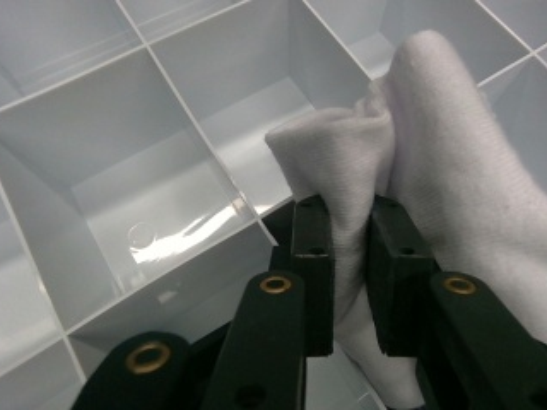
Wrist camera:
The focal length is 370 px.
Question: farther from camera: the spot at x=277, y=43 than the spot at x=166, y=58? Yes or no?
Answer: Yes.

Question: Measure the straight-line distance from the spot at x=513, y=96 to the divided tray seen at x=118, y=171. Answer in a sentence.
Answer: A straight line from the spot at x=513, y=96 to the divided tray seen at x=118, y=171 would be 27cm long.

Question: How long would a straight line from the spot at x=380, y=50 to the spot at x=141, y=158 be? Answer in a sentence.
Answer: As the crow flies, the spot at x=380, y=50 to the spot at x=141, y=158 is 21cm.

